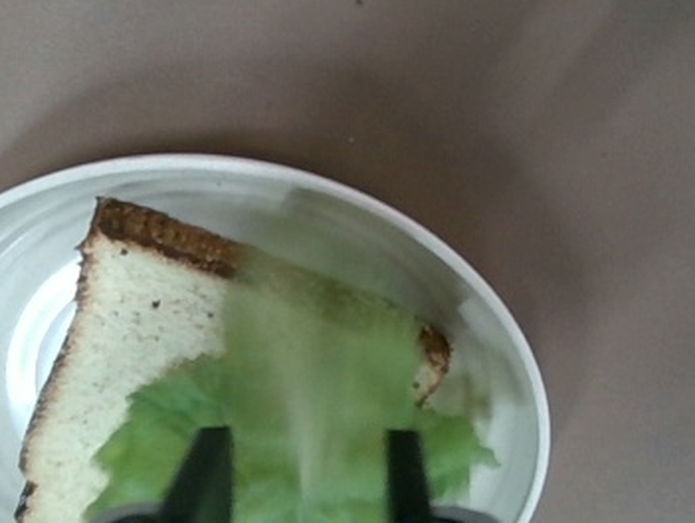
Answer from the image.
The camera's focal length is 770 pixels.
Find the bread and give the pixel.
(x=131, y=333)

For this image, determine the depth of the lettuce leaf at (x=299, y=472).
about 187 mm

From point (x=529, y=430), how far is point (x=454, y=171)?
about 82 mm

